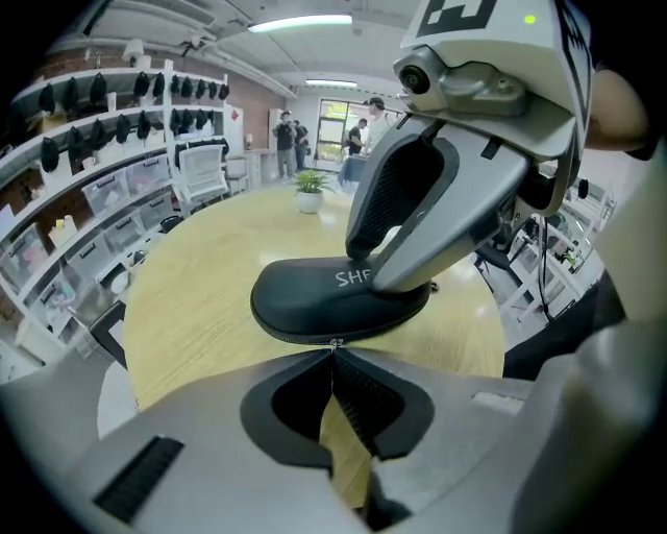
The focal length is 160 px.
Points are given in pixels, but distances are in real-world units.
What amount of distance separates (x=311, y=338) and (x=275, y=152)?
504.9 cm

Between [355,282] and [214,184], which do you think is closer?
[355,282]

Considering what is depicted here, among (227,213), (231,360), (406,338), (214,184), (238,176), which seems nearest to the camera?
(231,360)

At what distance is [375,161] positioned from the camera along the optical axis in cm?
10.1

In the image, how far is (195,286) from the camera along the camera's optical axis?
14.4cm

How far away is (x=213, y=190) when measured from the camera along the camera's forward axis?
140.9 centimetres

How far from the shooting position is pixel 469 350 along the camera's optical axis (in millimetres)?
131

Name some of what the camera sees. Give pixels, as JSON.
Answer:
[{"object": "case", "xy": [312, 296]}]

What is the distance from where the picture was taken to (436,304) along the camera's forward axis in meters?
0.181

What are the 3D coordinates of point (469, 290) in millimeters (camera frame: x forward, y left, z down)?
(212, -229, 35)

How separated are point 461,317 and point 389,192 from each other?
0.612 feet

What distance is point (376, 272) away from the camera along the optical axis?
0.102 m

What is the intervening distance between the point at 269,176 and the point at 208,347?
470.1cm

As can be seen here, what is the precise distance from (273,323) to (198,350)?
0.241ft

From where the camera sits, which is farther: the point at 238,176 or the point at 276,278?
the point at 238,176

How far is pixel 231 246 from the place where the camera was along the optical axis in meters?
0.207

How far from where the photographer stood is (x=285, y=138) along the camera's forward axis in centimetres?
354.3

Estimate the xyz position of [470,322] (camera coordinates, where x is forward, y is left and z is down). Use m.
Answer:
(0.162, -0.183, 0.070)
